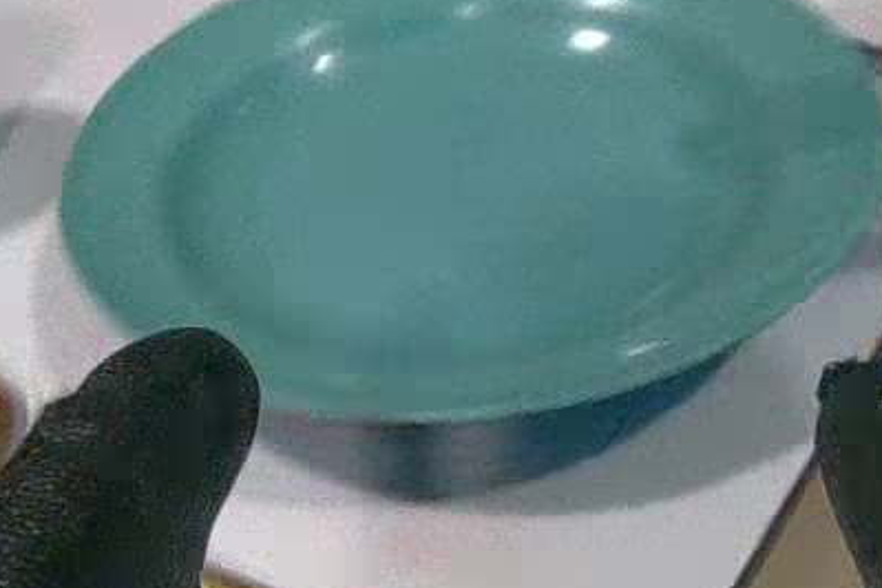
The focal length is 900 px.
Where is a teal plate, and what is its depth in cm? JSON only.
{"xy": [478, 175], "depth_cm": 27.4}
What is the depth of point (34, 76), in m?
0.36
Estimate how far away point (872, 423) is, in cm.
8.9
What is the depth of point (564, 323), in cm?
23.0
